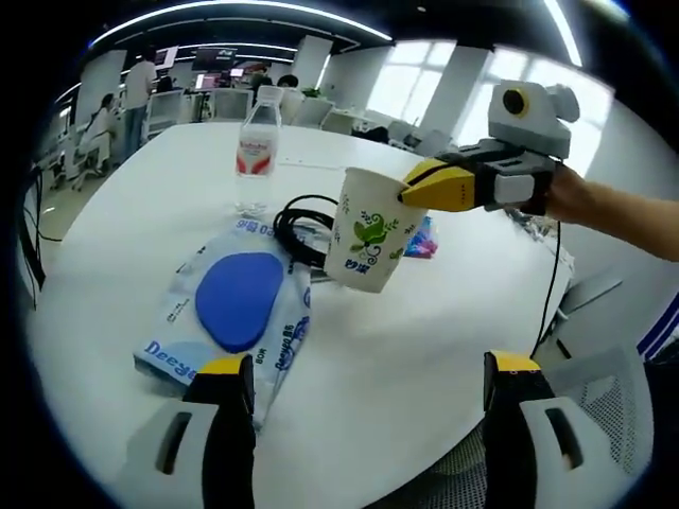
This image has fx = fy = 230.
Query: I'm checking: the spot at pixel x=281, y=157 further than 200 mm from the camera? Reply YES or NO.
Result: YES
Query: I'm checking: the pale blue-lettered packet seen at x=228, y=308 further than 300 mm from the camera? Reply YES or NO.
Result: NO
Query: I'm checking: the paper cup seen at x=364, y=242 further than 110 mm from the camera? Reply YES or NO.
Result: YES
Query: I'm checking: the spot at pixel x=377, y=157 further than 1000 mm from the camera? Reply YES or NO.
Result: NO
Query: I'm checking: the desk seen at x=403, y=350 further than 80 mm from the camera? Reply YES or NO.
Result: YES
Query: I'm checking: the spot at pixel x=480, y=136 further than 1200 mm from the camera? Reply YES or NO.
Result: YES
